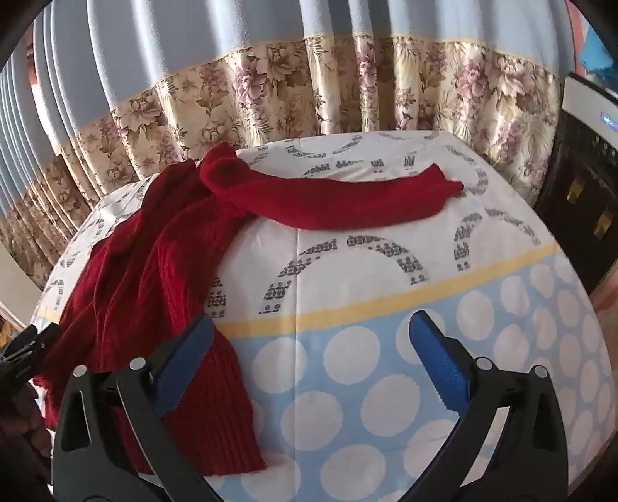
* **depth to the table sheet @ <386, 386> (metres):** 0.16
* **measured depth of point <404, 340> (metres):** 0.18
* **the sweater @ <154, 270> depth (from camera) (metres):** 0.24
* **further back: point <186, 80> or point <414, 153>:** point <186, 80>
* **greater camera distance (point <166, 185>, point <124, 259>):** point <166, 185>
